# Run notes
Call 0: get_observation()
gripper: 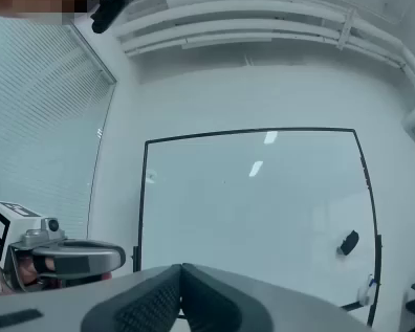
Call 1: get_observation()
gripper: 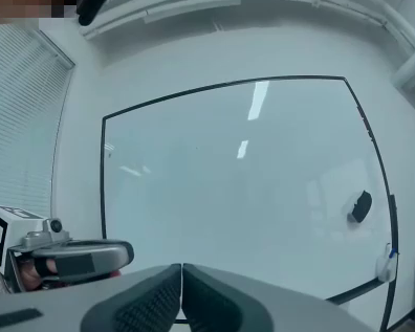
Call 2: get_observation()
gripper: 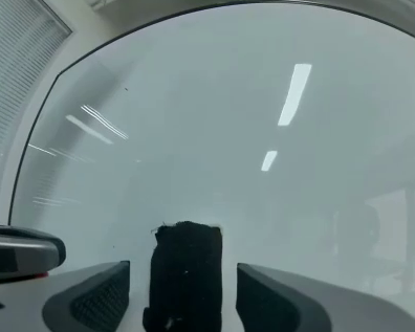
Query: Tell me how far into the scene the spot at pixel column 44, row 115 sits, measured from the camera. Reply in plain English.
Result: It's roughly 0.324 m from the lens.
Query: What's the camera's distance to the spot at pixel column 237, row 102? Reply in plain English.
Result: The camera is 0.193 m from the spot at pixel column 237, row 102.
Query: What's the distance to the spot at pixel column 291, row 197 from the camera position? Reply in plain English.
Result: Somewhere near 0.146 m.
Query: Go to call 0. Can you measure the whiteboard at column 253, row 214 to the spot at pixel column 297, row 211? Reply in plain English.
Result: Looks like 0.204 m.
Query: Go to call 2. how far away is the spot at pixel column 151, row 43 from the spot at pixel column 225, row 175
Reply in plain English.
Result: Looks like 0.336 m.
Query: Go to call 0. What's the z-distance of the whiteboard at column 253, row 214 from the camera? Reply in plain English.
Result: The whiteboard at column 253, row 214 sits about 0.677 m away.
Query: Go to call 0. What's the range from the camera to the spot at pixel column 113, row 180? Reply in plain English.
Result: About 0.987 m.
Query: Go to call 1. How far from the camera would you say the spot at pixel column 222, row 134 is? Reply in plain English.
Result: Close to 0.594 m.
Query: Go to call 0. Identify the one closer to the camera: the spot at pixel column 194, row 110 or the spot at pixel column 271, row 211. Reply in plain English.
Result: Closer: the spot at pixel column 271, row 211
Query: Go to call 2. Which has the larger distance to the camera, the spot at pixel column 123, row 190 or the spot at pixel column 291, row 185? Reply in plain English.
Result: The spot at pixel column 123, row 190 is deeper.
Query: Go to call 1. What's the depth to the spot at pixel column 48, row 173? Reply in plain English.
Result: It's 0.590 m away.
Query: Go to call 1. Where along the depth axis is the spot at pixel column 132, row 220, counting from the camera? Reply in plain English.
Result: The depth is 0.525 m.
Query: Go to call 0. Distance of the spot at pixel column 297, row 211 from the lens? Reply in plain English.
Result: 0.662 m.
